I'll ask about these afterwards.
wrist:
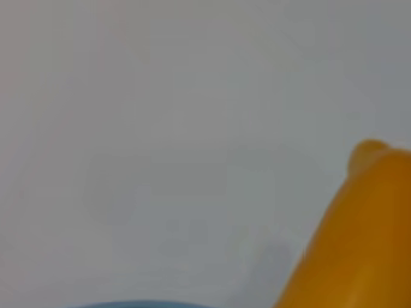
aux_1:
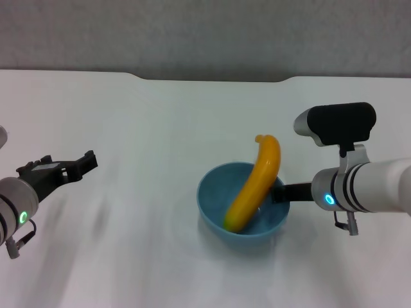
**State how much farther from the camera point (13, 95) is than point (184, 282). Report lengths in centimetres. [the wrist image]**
around 10.3 centimeters

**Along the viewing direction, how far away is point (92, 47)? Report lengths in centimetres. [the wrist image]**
around 41.2 centimeters

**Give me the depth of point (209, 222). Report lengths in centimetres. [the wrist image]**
around 31.3 centimeters

